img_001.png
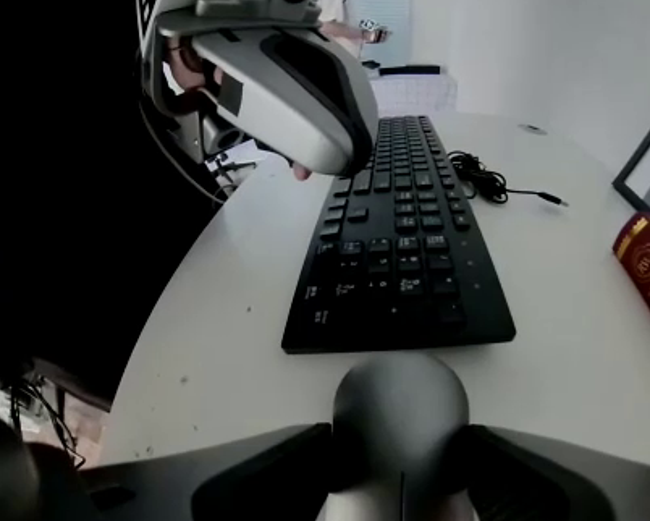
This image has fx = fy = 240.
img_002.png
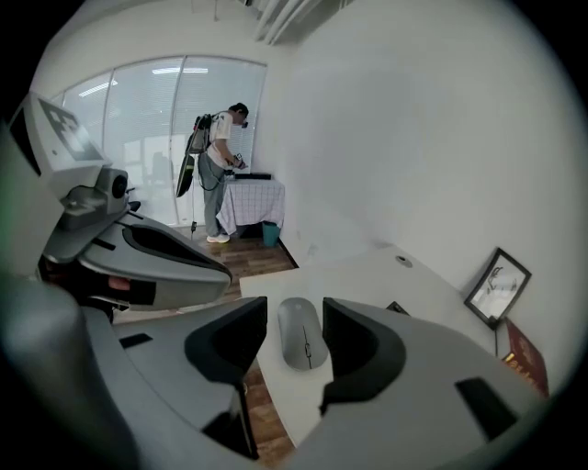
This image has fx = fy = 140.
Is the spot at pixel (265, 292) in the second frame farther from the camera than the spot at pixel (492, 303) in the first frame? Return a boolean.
true
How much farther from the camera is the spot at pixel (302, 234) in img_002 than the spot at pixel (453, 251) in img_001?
107.2 centimetres
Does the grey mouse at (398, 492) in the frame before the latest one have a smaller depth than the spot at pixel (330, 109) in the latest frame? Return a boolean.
true
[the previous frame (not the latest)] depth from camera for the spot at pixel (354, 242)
around 17.4 centimetres
